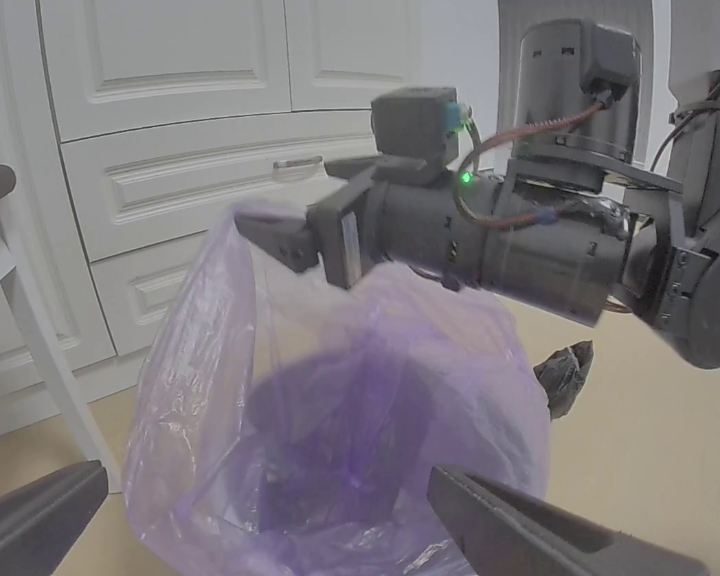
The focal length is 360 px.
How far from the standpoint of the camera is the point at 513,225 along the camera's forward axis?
0.579 ft

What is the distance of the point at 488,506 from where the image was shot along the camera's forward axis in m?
0.07

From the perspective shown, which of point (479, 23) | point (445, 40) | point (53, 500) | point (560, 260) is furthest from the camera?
point (479, 23)

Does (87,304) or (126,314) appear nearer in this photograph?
(87,304)

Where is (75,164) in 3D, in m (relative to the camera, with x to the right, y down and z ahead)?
(-0.380, -0.178, 0.371)

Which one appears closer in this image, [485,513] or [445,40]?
[485,513]

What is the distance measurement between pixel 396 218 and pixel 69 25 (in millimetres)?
506

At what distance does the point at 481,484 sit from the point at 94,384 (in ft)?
2.16

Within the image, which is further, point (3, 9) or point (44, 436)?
point (44, 436)

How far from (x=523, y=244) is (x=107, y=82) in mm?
532

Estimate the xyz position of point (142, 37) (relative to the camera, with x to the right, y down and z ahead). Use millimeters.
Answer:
(-287, -368, 378)

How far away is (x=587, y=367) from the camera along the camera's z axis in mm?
469

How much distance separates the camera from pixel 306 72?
1.962 feet

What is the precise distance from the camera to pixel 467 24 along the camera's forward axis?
180.0cm

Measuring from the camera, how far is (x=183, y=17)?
408mm

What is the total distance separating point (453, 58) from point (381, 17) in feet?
4.45

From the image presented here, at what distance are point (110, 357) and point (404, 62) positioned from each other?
88.9 centimetres

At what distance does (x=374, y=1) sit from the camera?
65.2 centimetres

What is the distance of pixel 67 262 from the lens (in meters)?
0.41

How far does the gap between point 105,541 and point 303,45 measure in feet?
2.78

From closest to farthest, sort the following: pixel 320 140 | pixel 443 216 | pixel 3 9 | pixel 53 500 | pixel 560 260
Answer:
pixel 53 500
pixel 560 260
pixel 443 216
pixel 3 9
pixel 320 140

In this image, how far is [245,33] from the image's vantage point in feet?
1.60

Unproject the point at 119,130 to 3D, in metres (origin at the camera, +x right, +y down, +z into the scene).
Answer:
(-0.329, -0.233, 0.403)
